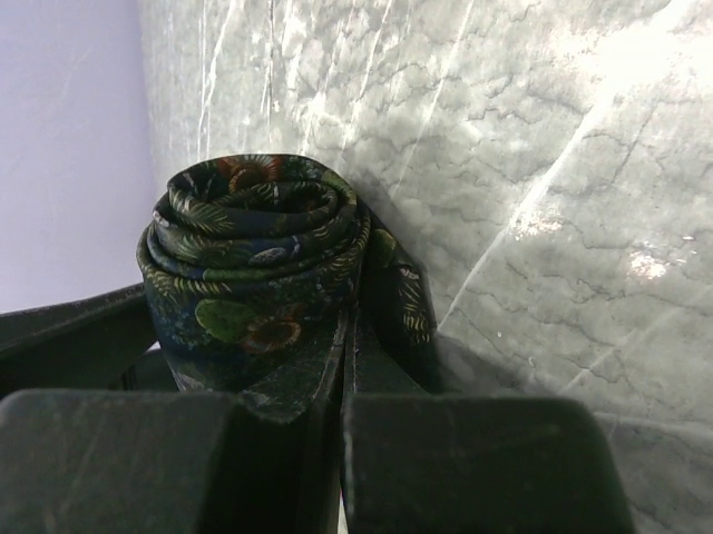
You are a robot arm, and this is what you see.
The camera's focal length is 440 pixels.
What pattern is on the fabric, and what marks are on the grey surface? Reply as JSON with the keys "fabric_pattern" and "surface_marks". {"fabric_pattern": "flowers and leaves", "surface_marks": "dark crack-like veins and pale streaks"}
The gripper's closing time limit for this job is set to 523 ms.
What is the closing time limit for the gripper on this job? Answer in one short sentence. The gripper's closing time limit is 523 ms.
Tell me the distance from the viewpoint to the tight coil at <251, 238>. About 0.117 meters.
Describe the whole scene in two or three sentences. A dark gripper reaches in from the bottom and left edges of the view, around a rolled piece of dark cloth with a plant print. The cloth rests against a shiny grey surface with crack-like veins and pale streaks. A plain pale lavender area fills the upper left.
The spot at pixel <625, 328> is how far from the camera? About 0.080 meters.
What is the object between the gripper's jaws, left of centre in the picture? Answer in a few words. A rolled-up patterned cloth
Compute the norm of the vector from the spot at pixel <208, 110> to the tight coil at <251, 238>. About 0.245 meters.
